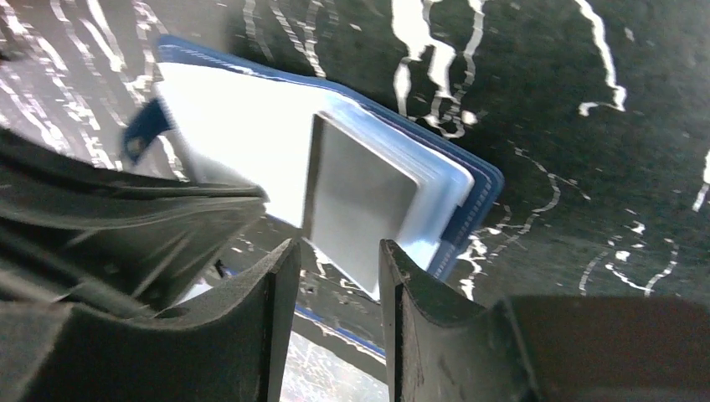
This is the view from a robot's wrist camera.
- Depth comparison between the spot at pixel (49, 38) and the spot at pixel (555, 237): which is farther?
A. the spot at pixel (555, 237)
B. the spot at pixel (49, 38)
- B
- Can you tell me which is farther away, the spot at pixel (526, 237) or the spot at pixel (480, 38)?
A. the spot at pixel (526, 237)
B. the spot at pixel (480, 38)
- A
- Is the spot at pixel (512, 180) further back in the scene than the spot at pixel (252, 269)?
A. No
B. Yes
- B
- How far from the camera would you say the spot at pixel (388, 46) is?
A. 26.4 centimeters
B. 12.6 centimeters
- B
